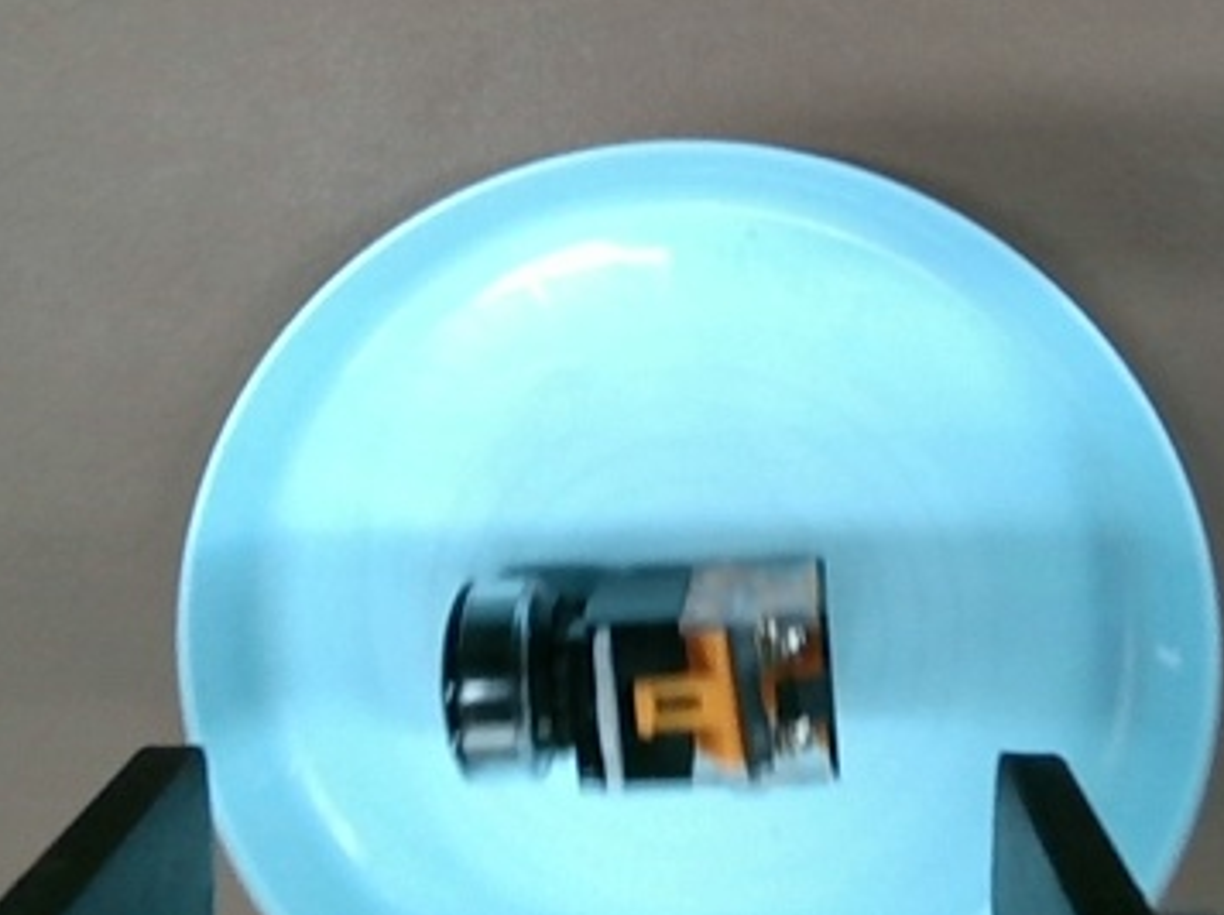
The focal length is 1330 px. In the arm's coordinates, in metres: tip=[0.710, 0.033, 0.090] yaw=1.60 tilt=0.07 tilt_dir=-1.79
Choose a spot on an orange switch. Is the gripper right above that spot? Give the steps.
Orange switch: at (653, 693)
Spot straight below the gripper: (646, 678)
Offset right in the picture ≈ 0.001 m
Offset up in the picture ≈ -0.002 m
Picture right, in the arm's axes = (cos(yaw), sin(yaw)) = (cos(1.60), sin(1.60)) = (-0.029, 1.000)
Picture up, in the arm's axes = (-sin(yaw), cos(yaw)) = (-1.000, -0.029)
Move = offset right × picture right + offset up × picture up = 0.001 × (-0.029, 1.000) + (-0.002) × (-1.000, -0.029) = (0.002, 0.001) m
Target = tip + move = (0.710, 0.033) + (0.002, 0.001) = (0.712, 0.034) m
Length of the move = √(0.002² + 0.001²) = 0.002 m
Lined up (within 0.02 m)? 0.002 < 0.02, so yes
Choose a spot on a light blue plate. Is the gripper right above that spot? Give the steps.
Light blue plate: at (711, 310)
Spot straight below the gripper: (646, 678)
Offset right in the picture ≈ 0.010 m
Offset up in the picture ≈ 0.059 m
Picture right, in the arm's axes = (cos(yaw), sin(yaw)) = (cos(1.60), sin(1.60)) = (-0.029, 1.000)
Picture up, in the arm's axes = (-sin(yaw), cos(yaw)) = (-1.000, -0.029)
Move = offset right × picture right + offset up × picture up = 0.010 × (-0.029, 1.000) + 0.059 × (-1.000, -0.029) = (-0.059, 0.008) m
Target = tip + move = (0.710, 0.033) + (-0.059, 0.008) = (0.651, 0.041) m
Length of the move = √((-0.059)² + 0.008²) = 0.060 m
Lined up (within 0.02 m)? 0.060 ≥ 0.02, so no
